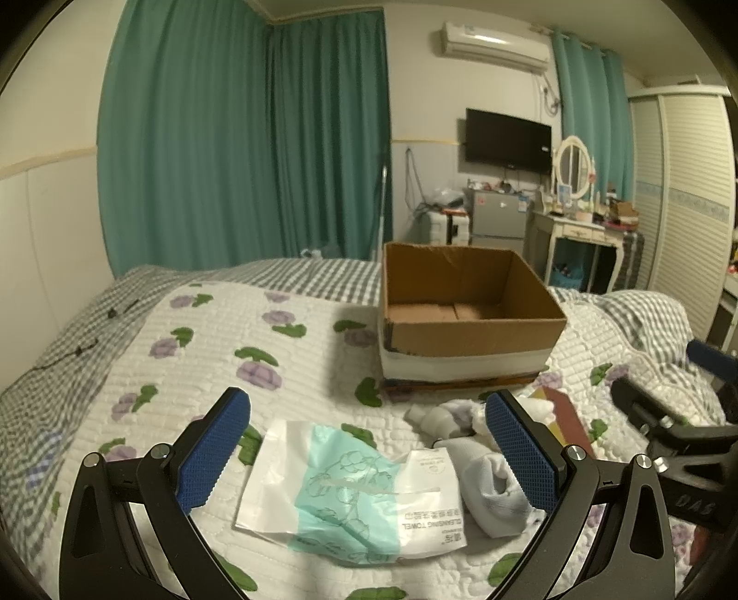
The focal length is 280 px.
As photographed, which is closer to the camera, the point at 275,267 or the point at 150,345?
the point at 150,345

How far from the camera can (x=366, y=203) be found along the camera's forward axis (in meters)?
2.140

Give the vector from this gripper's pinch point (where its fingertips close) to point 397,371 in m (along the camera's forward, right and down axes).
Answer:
(0.181, 0.035, 0.033)

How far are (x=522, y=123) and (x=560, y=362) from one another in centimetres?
212.4

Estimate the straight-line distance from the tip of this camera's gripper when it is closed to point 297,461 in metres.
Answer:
0.108

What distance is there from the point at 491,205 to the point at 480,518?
1.837 meters

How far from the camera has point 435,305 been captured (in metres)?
0.471

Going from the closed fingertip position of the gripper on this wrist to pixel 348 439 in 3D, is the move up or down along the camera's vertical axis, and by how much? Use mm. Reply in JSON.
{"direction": "down", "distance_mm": 64}

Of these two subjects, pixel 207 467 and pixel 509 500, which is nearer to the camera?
pixel 207 467

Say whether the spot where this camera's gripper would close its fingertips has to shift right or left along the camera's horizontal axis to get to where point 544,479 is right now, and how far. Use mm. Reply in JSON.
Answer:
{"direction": "right", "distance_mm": 50}

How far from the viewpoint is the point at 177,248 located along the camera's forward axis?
3.510ft

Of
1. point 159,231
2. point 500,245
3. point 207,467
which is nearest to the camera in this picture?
point 207,467

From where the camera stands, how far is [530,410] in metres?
0.205

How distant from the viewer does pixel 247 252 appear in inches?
66.91

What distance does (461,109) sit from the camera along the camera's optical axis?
65.23 inches

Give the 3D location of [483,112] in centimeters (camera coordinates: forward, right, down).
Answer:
(158.5, 85.7, -145.3)

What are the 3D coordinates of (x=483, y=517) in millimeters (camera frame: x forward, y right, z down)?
(162, 89, 158)

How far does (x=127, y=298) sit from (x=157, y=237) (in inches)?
19.83

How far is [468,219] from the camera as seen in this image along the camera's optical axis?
169.3 centimetres

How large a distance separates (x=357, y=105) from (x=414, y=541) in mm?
2402

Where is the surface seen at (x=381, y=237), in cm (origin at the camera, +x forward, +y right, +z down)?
(214.0, 11.8, -56.5)

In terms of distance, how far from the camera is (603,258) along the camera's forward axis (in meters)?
1.766

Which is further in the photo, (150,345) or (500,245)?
(500,245)

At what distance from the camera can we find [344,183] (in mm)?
2044

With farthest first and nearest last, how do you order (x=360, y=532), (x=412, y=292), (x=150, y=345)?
(x=412, y=292) → (x=150, y=345) → (x=360, y=532)

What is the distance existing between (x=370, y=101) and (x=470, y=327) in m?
2.208

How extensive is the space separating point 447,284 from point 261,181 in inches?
72.63
